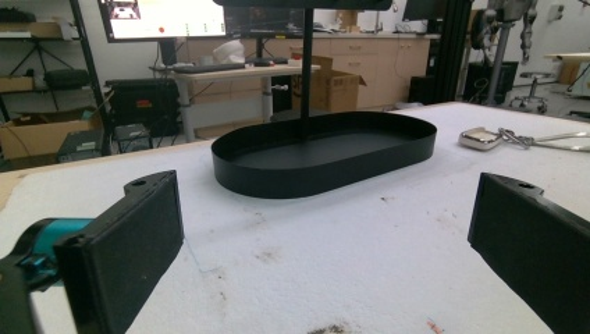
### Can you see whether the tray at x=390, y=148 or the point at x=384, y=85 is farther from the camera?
point at x=384, y=85

